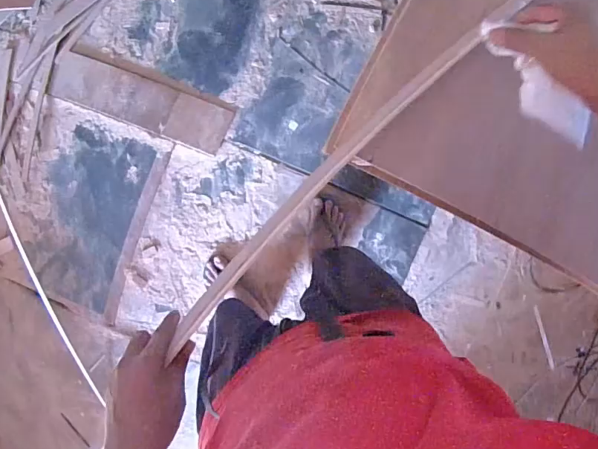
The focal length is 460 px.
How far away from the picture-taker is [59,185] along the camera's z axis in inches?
49.90

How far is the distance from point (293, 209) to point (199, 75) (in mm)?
1010

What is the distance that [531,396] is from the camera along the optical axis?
1541mm

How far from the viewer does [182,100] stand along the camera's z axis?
4.184 feet

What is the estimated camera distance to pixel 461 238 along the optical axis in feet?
4.60

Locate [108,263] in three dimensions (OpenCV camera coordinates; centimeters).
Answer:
(-58.3, 9.8, 130.5)

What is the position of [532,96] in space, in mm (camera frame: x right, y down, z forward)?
(202, -122, 362)

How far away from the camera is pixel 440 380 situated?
1.075ft

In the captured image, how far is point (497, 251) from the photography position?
1435 mm

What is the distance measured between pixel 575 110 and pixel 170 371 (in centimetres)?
46.6

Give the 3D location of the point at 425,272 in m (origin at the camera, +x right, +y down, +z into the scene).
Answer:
(0.398, 0.150, 1.395)

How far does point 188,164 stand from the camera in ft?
4.29

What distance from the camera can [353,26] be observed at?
1.31 metres

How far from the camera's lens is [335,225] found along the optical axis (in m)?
1.35
